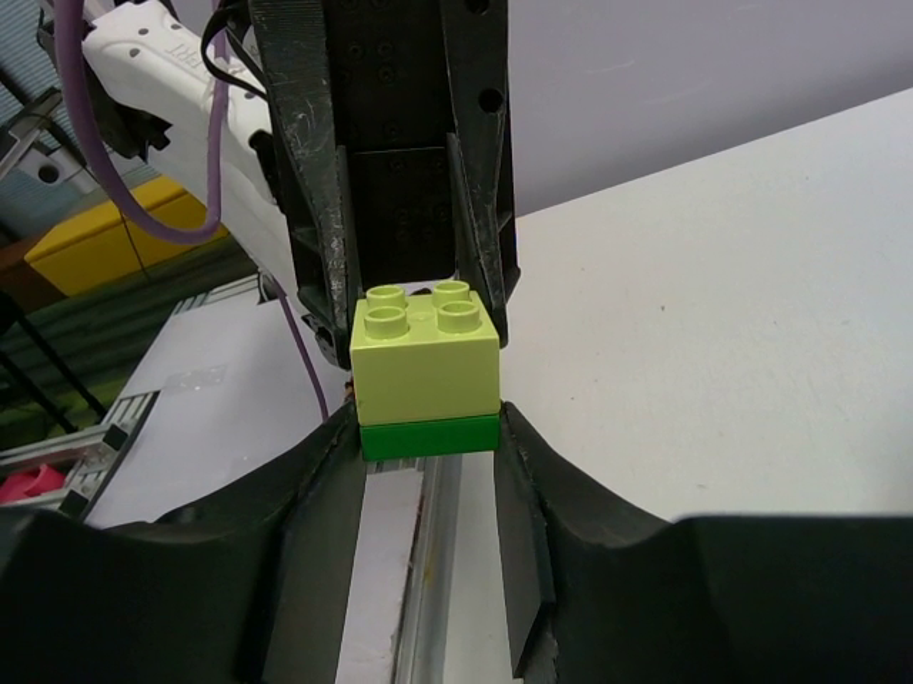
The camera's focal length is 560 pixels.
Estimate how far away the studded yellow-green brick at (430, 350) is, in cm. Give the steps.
Real size ~ 3.1 cm
Opposite edges: (351, 357), (498, 345)
Apparent size = sqrt((498 - 351)**2 + (357 - 345)**2) = 147 px
Depth = focal length * real size / apparent size = 560 * 3.1 / 147 = 11.8 cm
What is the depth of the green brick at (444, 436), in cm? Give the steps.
Real size ~ 3.1 cm
Opposite edges: (363, 444), (498, 431)
Apparent size = sqrt((498 - 363)**2 + (444 - 431)**2) = 136 px
Depth = focal length * real size / apparent size = 560 * 3.1 / 136 = 12.8 cm
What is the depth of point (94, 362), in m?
2.811
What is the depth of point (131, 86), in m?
0.386
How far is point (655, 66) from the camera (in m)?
0.661
